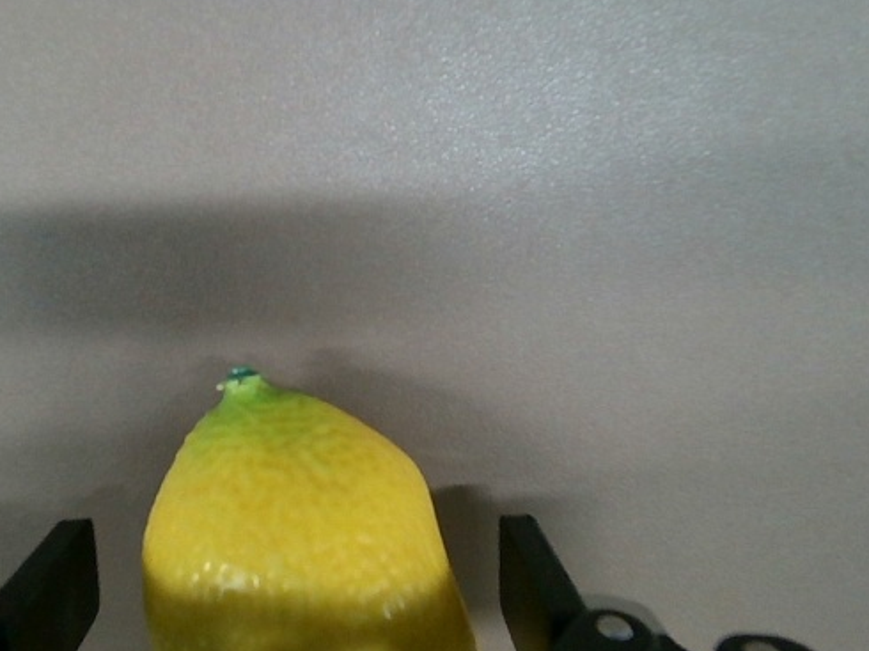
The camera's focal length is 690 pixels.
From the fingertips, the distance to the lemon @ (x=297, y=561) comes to 2.2 inches.
